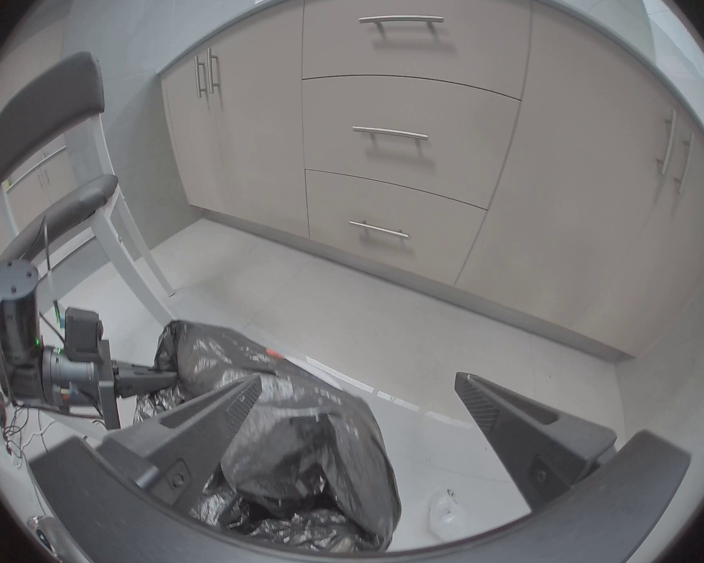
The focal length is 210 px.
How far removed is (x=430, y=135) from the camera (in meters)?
0.328

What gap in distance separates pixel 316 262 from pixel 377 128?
0.494 meters

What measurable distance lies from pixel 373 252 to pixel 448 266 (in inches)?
7.99

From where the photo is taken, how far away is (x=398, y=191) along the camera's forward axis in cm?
43.1

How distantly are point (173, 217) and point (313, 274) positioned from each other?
843 millimetres

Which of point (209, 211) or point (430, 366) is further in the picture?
point (209, 211)

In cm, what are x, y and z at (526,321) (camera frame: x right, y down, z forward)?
(54.8, 13.0, 52.4)

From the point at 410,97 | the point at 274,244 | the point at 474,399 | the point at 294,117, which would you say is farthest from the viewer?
the point at 274,244

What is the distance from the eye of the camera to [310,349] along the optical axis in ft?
1.627

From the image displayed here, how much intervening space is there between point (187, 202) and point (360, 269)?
972 mm

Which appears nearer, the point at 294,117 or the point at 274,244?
the point at 294,117

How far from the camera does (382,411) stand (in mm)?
394

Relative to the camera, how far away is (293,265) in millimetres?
727

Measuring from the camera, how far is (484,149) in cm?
29.7

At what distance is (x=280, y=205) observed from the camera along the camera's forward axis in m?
0.610

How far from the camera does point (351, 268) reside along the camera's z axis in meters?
0.728

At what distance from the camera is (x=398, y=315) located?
588mm

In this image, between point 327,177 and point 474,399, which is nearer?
point 474,399

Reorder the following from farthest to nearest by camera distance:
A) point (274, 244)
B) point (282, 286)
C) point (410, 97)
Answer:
point (274, 244) → point (282, 286) → point (410, 97)

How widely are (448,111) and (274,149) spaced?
446 mm

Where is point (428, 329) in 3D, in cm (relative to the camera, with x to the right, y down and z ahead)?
(21.4, 13.6, 55.3)

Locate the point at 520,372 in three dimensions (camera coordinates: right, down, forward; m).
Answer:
(0.466, 0.257, 0.444)

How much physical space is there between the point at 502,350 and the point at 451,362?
181 mm
